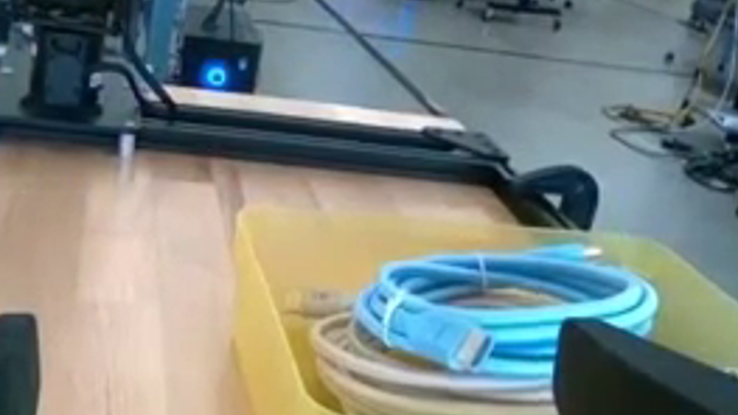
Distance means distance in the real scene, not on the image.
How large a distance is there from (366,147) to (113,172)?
0.741 feet

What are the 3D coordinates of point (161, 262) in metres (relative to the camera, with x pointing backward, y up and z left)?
(-0.542, -0.033, 0.127)

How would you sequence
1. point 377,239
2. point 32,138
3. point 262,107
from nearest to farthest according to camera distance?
1. point 377,239
2. point 32,138
3. point 262,107

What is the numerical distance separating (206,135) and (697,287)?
377mm

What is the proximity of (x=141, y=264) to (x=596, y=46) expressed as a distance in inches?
186.21

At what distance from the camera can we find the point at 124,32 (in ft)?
2.28

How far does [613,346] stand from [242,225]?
381 millimetres

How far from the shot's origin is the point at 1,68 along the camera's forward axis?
725mm

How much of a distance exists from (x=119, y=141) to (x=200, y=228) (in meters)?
0.14

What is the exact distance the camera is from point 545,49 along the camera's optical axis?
16.365ft

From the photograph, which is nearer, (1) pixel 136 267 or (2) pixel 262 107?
(1) pixel 136 267

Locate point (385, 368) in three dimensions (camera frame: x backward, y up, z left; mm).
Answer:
(-384, -67, -5)

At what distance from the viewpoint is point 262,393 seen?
1.364ft

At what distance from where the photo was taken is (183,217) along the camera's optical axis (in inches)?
24.00

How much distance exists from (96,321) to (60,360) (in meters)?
0.04

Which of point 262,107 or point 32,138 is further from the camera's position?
point 262,107

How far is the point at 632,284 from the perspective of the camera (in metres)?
0.43

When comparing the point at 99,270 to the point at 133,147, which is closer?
the point at 99,270

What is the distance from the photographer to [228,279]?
1.779ft

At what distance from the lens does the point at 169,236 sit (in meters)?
0.58

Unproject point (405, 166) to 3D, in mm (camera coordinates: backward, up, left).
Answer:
(-775, 34, -27)

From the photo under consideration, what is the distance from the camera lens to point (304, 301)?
1.642 feet

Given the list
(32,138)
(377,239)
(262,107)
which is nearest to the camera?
(377,239)
